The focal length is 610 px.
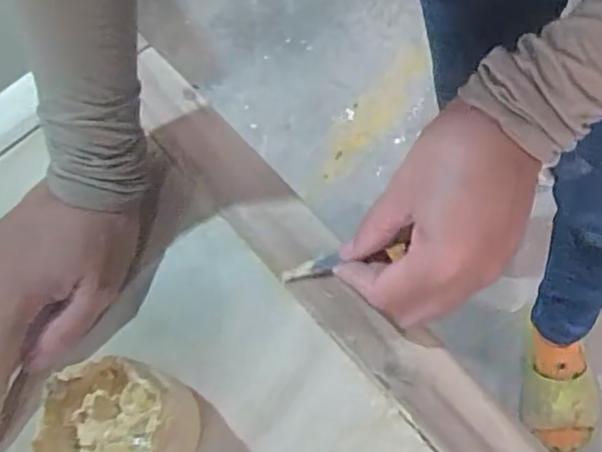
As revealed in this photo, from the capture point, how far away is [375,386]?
12.43 inches

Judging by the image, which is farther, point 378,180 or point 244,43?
point 244,43

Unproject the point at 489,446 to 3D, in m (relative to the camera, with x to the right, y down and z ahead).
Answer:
(0.094, 0.110, 0.298)

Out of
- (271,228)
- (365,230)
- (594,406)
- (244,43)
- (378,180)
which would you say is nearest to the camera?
(365,230)

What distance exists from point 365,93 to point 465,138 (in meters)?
1.024

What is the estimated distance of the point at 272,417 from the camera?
31.7cm

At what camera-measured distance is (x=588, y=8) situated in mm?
249

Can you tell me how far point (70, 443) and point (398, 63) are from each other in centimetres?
112.6

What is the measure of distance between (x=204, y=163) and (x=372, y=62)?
0.989 metres

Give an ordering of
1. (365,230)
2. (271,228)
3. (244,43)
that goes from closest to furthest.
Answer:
1. (365,230)
2. (271,228)
3. (244,43)

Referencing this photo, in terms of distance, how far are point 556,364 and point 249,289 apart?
2.393 feet

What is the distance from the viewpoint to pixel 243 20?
54.12 inches

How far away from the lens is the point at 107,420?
289 mm

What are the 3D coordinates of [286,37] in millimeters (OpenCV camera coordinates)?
(-31, -413, 1352)

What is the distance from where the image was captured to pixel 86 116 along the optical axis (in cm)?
30.5

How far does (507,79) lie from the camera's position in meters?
0.260

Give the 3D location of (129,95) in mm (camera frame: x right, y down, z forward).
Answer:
(-86, -65, 315)

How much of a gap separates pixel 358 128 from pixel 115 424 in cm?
100.5

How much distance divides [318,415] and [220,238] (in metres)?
0.113

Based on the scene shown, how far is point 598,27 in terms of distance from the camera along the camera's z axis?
0.801 ft

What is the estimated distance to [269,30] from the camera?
1.362 meters

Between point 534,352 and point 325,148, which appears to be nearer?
point 534,352
